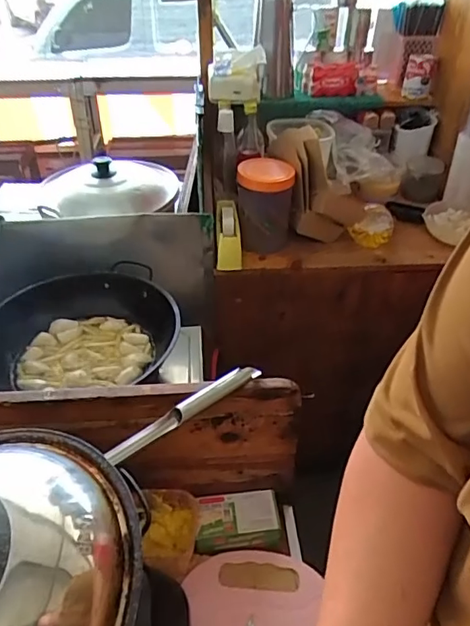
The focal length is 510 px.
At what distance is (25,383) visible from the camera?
792mm

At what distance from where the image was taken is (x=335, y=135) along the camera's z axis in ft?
4.15

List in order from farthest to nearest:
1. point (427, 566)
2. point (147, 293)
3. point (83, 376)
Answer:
point (147, 293) → point (83, 376) → point (427, 566)

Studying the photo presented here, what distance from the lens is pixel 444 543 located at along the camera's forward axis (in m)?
0.37

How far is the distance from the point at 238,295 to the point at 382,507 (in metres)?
0.81

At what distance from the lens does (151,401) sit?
1.947ft

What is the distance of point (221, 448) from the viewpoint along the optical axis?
0.67m

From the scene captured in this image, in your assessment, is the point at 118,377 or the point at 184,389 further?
the point at 118,377

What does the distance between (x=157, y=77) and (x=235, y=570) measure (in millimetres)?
2538

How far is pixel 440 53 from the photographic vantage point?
1320 millimetres

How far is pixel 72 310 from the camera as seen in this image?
0.91m

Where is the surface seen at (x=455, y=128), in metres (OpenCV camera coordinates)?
(0.576, -0.483, 1.334)

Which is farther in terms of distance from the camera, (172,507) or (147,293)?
(147,293)

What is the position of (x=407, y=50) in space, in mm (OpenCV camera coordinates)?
(461, -701, 1363)

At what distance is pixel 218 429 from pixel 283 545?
0.21 meters

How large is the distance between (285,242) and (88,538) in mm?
839

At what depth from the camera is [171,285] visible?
1.06m

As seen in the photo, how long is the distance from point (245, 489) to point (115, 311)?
1.269 ft

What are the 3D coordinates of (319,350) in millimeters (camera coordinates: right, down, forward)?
(209, 94, 1265)

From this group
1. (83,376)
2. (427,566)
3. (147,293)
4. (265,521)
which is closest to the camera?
(427,566)

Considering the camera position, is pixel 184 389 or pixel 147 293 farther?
pixel 147 293

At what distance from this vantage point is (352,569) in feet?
1.20

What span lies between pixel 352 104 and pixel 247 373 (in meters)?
1.03
